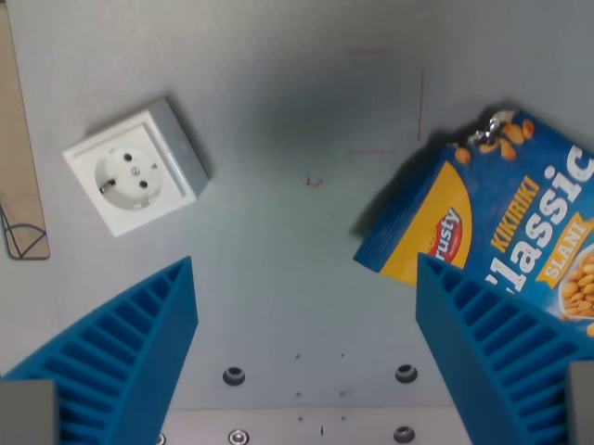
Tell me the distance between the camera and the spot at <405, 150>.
39.3 cm
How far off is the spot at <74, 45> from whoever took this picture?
36.3 cm
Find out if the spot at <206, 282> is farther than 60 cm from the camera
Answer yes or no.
no
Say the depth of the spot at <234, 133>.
38.6 cm
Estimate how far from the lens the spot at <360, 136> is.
38.9 cm
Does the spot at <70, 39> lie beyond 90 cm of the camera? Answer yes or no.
no
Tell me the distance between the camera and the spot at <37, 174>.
39.4 cm
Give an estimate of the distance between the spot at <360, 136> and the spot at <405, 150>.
3.3 cm
